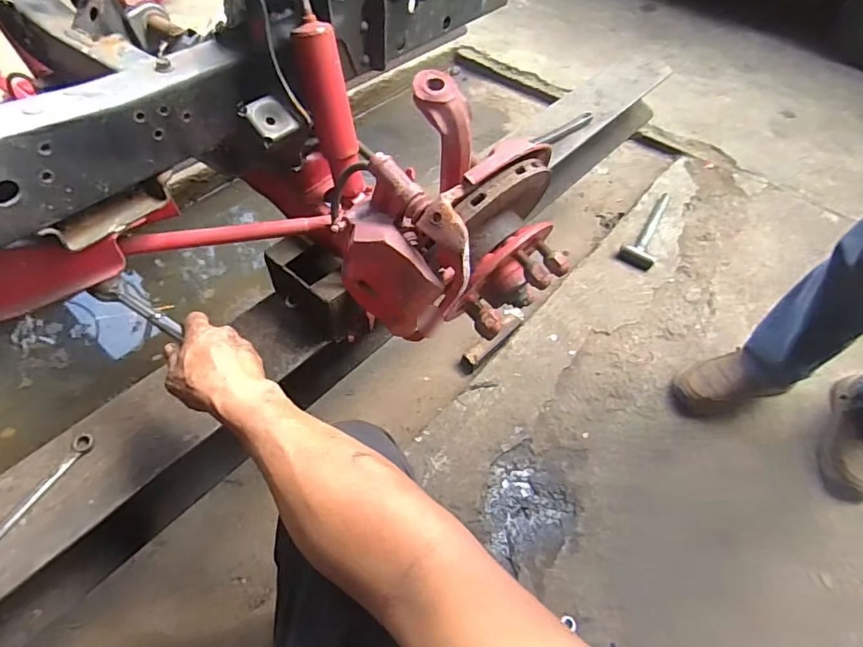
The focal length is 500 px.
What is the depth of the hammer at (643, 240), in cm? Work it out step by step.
Opposite edges: (668, 193), (618, 259)
True span across the view ≈ 22.6 cm
Span in the image = sqrt((668 - 618)^2 + (259 - 193)^2) = 83 px
Distance from the camera = focal length * true span / span in the image = 500 * 22.6 / 83 = 136.1 cm
